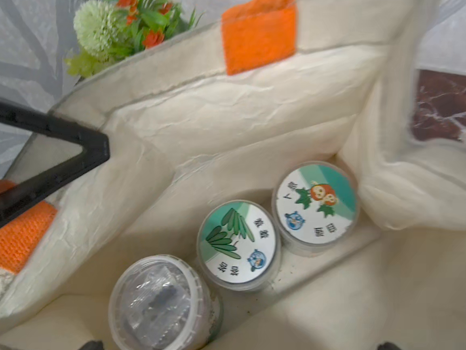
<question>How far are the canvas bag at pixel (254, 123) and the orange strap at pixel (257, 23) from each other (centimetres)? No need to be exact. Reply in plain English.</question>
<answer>Roughly 7 centimetres in a straight line.</answer>
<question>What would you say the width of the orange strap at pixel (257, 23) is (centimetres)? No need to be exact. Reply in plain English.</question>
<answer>4 centimetres or so.</answer>
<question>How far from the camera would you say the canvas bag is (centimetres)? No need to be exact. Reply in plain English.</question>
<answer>21 centimetres, roughly.</answer>
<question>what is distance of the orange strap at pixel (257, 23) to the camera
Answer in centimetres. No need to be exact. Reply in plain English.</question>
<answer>Somewhere near 14 centimetres.</answer>
